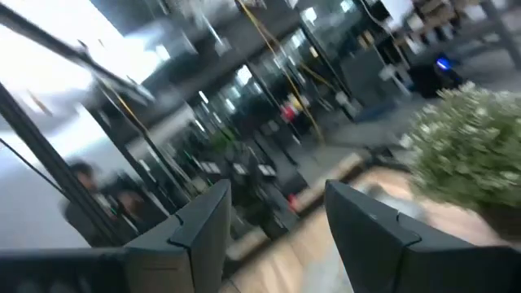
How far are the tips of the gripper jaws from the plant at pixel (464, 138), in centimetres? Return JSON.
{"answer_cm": 30.9}

